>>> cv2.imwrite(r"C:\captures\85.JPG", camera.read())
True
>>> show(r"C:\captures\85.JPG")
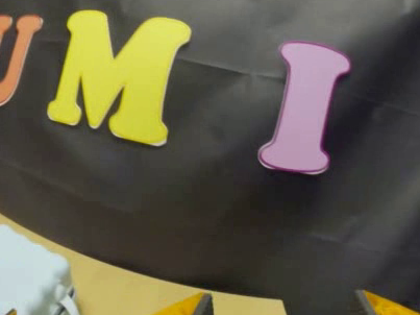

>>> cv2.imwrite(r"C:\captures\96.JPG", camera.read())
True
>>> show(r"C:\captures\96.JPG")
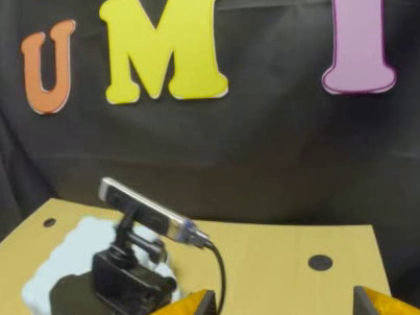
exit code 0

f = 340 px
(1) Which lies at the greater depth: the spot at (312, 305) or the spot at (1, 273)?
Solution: spot at (1, 273)
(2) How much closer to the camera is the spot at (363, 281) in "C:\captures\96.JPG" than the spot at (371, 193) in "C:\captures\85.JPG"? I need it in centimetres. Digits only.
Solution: 13.4
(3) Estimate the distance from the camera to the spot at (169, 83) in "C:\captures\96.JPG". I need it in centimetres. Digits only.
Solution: 83.4
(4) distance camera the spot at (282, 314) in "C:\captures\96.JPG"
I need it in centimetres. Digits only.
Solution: 61.3
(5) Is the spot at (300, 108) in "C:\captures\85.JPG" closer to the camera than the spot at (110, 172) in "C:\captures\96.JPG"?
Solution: Yes.
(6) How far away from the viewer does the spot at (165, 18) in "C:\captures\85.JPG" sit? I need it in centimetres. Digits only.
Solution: 76.4
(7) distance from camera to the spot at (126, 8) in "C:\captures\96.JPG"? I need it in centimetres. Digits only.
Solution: 79.8
